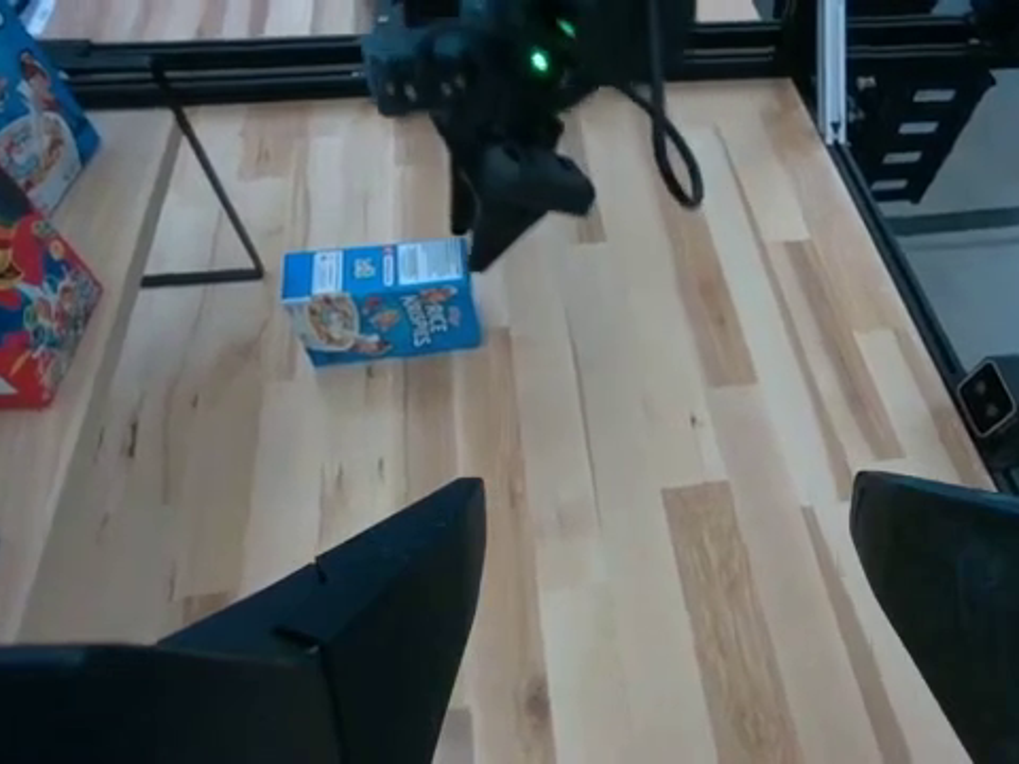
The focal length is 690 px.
What's the physical length of the blue cereal box at (378, 304)?
a) 49.9 cm
b) 11.9 cm
c) 102.2 cm
d) 24.4 cm
-> b) 11.9 cm
